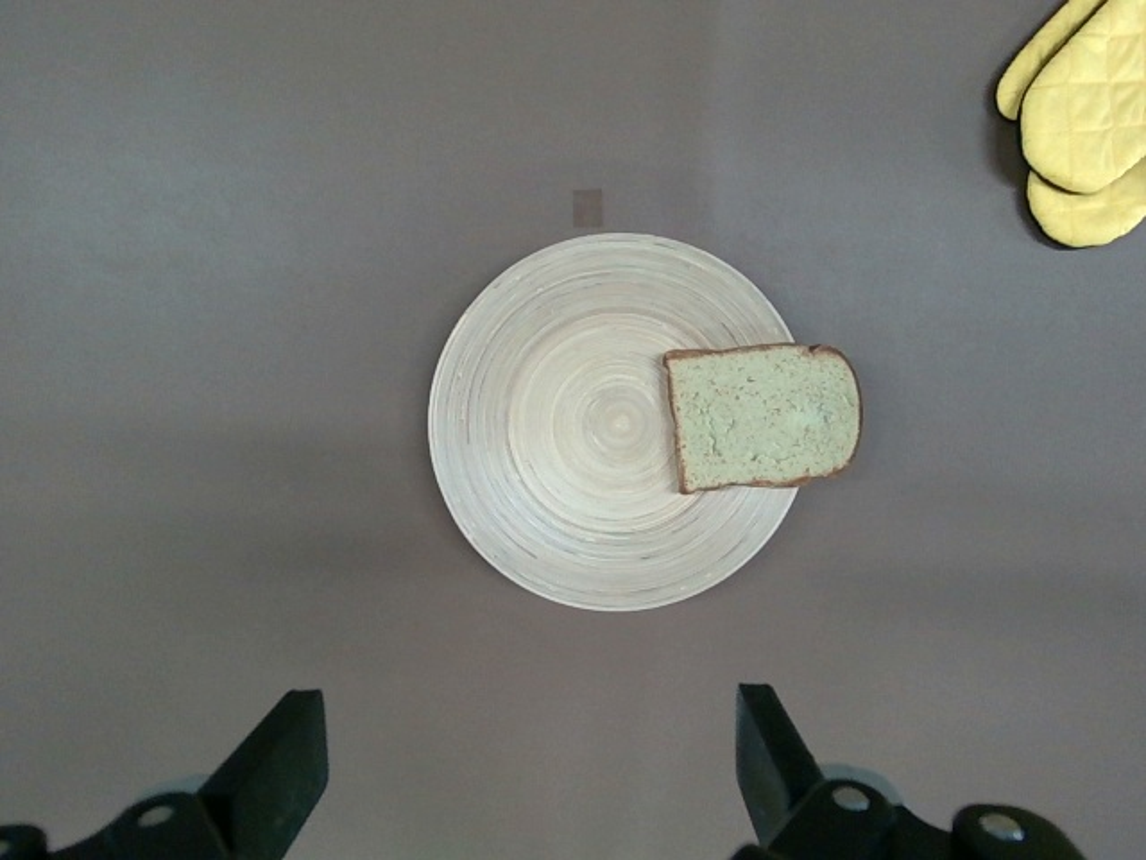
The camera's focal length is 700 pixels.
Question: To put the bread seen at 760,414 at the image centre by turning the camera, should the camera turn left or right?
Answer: right

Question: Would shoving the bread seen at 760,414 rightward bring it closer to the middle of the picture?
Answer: no

